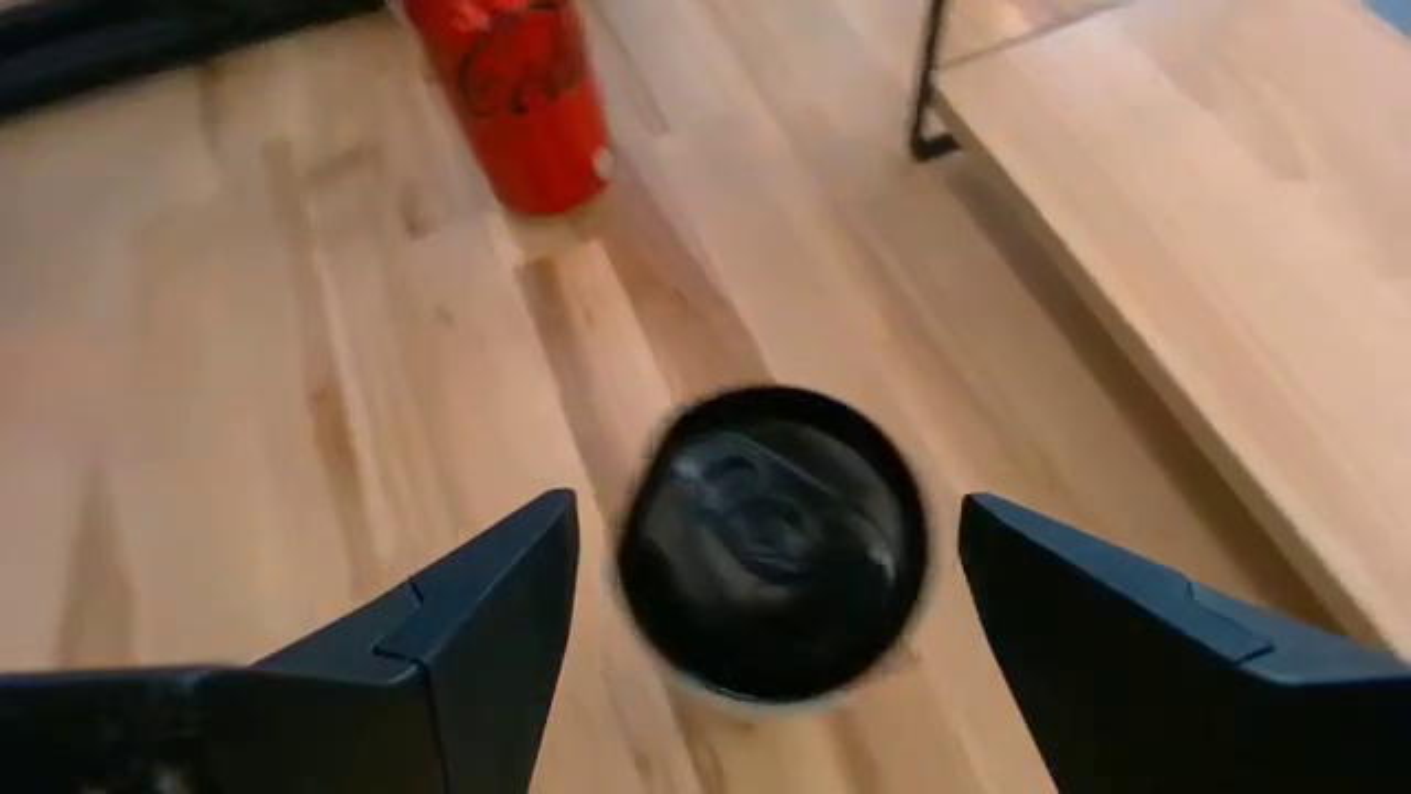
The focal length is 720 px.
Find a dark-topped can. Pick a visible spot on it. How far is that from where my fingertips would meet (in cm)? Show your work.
Where the fingertips would meet: at (789, 521), depth: about 10.9 cm
Dark-topped can: at (770, 541), depth: about 11.8 cm
Ahead = object depth - fingertip depth = 11.8 - 10.9 = 0.9 cm
Right of the fingertips: about -0.2 cm
Down from the fingertips: about 0.5 cm
Distance = sqrt(ahead^2 + right^2 + down^2) = sqrt(0.9^2 + (-0.2)^2 + 0.5^2) = 1.0 cm
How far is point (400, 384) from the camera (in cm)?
31.6
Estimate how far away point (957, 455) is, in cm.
28.9
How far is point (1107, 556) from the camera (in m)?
0.081
